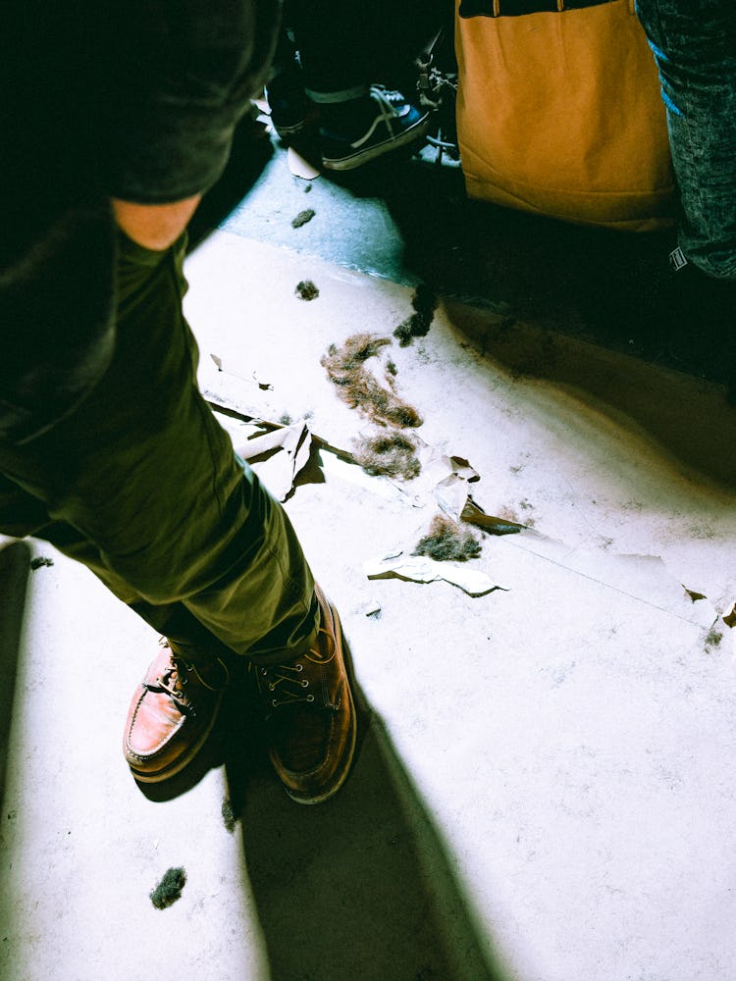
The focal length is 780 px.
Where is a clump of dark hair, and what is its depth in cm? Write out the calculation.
Pixel: (367, 383)
Endpoints: (335, 344), (403, 428)
Apparent span = sqrt((403 - 335)**2 + (428 - 344)**2) = 108 px
Real span ~ 17.2 cm
Depth = focal length * real span / apparent span = 780 * 17.2 / 108 = 124.2 cm
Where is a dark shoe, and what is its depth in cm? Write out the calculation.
Pixel: (312, 714)
Endpoints: (306, 802), (318, 587)
Apparent span = sqrt((318 - 306)**2 + (802 - 587)**2) = 215 px
Real span ~ 25.7 cm
Depth = focal length * real span / apparent span = 780 * 25.7 / 215 = 93.2 cm
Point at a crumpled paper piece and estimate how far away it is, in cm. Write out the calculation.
Pixel: (430, 572)
Endpoints: (365, 562), (502, 587)
Apparent span = sqrt((502 - 365)**2 + (587 - 562)**2) = 139 px
Real span ~ 18.8 cm
Depth = focal length * real span / apparent span = 780 * 18.8 / 139 = 105.5 cm
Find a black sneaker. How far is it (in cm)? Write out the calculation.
Pixel: (377, 131)
Endpoints: (322, 159), (427, 110)
Apparent span = sqrt((427 - 322)**2 + (159 - 110)**2) = 116 px
Real span ~ 21.7 cm
Depth = focal length * real span / apparent span = 780 * 21.7 / 116 = 145.9 cm
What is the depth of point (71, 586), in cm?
113.7
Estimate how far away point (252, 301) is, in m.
1.413
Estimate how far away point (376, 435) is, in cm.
118.0
